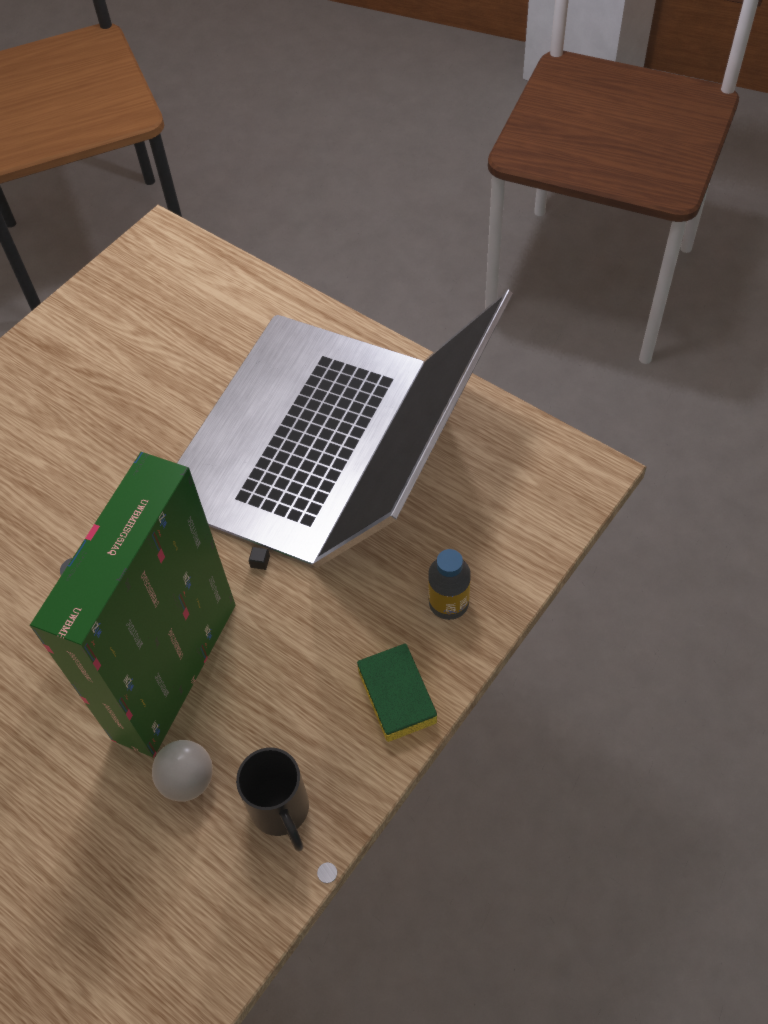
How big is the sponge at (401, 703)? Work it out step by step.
Real span: about 10.0 cm
Edges: (381, 652), (413, 731)
Span in the image = sqrt((413 - 381)^2 + (731 - 652)^2) = 85 px
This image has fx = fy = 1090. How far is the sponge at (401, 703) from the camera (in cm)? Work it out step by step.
Depth = focal length * real span / span in the image = 1090 * 10.0 / 85 = 128.2 cm
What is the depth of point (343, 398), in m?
1.507
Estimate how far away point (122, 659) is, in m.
1.092
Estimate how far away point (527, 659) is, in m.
2.134
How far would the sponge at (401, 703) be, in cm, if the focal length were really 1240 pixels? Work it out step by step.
Depth = focal length * real span / span in the image = 1240 * 10.0 / 85 = 145.9 cm
